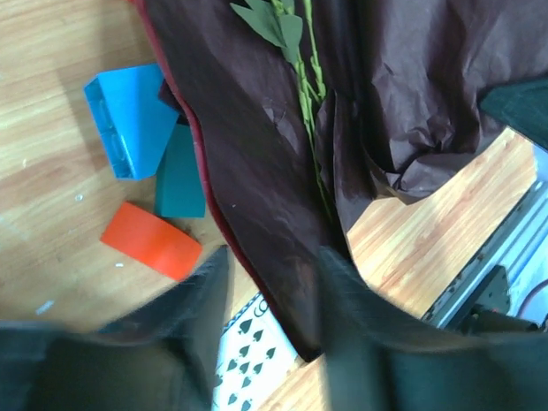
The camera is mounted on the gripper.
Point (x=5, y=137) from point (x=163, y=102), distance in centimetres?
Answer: 7.0 cm
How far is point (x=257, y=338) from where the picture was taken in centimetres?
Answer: 25.7 cm
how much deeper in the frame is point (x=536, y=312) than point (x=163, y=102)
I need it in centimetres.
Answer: 40.2 cm
